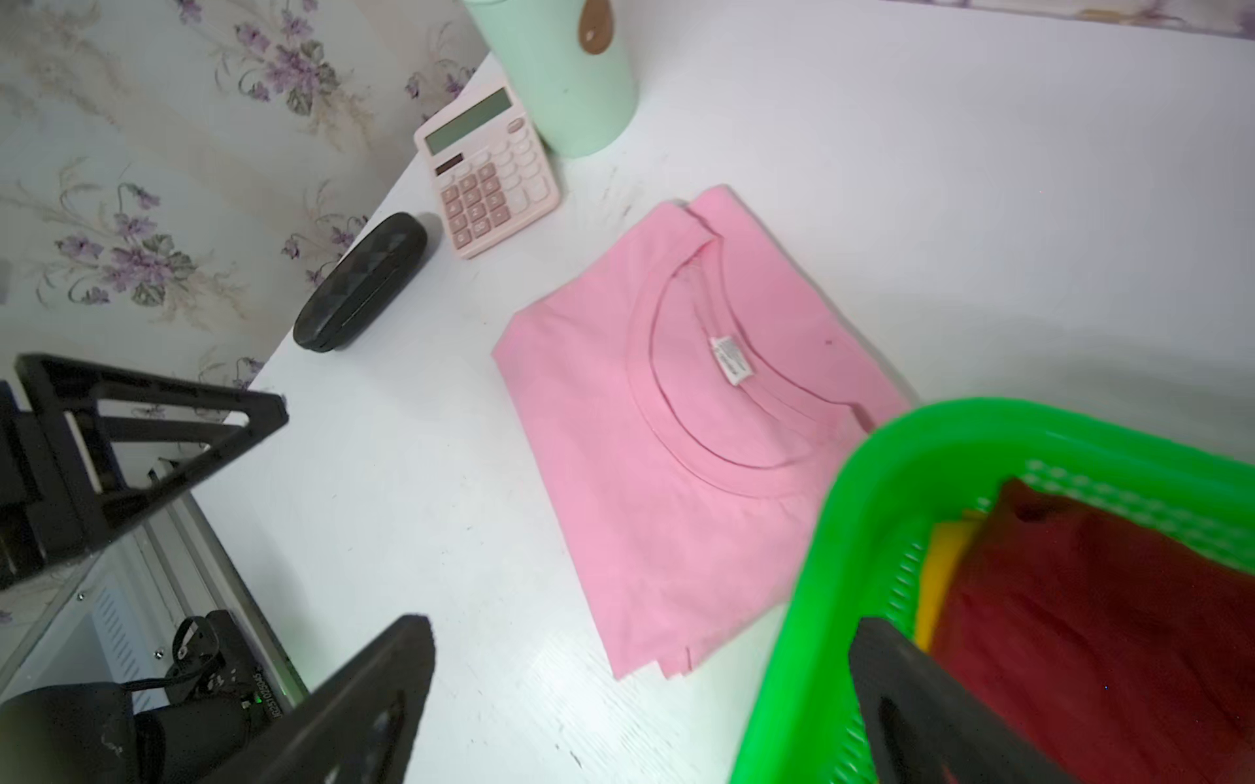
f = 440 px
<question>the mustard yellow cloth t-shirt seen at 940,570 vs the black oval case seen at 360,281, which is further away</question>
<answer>the black oval case</answer>
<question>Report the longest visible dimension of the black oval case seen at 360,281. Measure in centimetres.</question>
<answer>15.8 centimetres</answer>
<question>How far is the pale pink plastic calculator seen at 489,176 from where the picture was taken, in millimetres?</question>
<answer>415 millimetres</answer>
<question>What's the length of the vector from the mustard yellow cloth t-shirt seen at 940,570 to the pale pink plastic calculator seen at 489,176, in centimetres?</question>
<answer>44.1 centimetres</answer>
